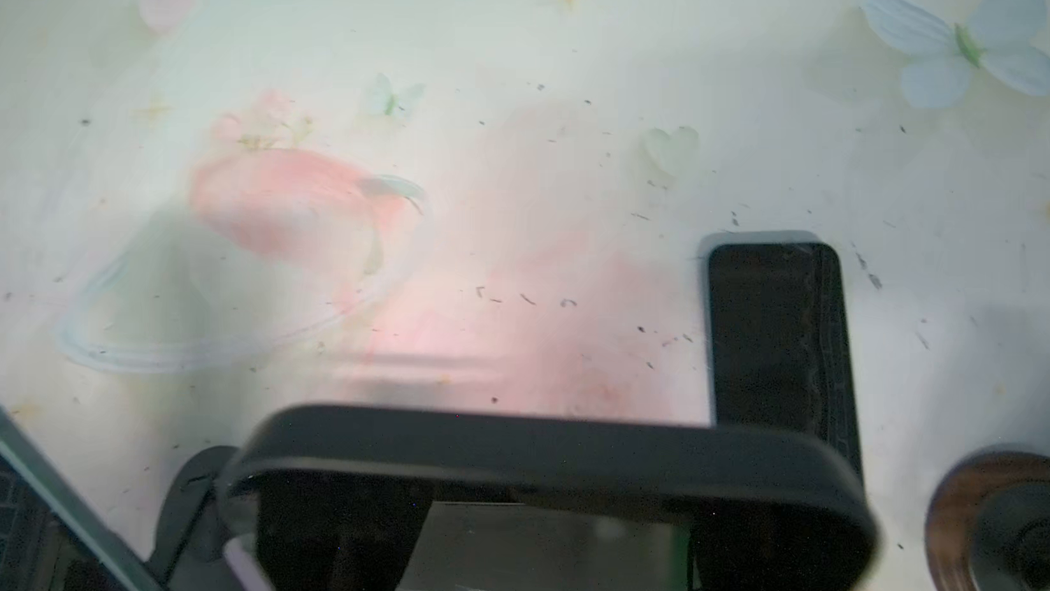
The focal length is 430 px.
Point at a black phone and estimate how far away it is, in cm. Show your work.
Location: (777, 318)
Endpoints: (710, 366), (849, 354)
Size in pixels = √((849 - 710)² + (366 - 354)²) = 140 px
Physical size ≈ 7.2 cm
Depth = focal length × physical size / size in pixels = 430 × 7.2 / 140 = 22.1 cm
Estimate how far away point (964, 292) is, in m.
0.24
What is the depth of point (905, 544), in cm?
21.8
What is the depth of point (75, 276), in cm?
31.5
